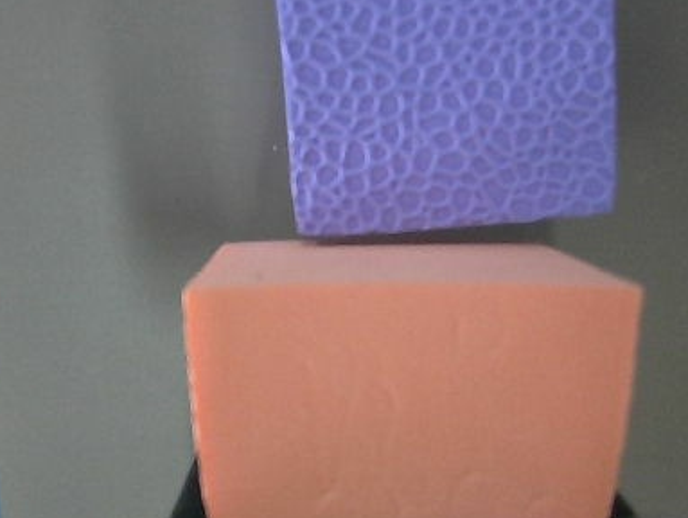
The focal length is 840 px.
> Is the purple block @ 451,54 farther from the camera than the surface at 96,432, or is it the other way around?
the surface at 96,432
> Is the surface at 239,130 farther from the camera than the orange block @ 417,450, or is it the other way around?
the surface at 239,130
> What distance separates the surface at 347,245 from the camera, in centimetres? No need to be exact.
about 17 cm
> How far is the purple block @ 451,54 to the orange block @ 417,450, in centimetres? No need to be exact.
about 7 cm
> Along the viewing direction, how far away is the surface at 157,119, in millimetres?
about 206 mm
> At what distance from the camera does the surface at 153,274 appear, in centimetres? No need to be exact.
about 21 cm
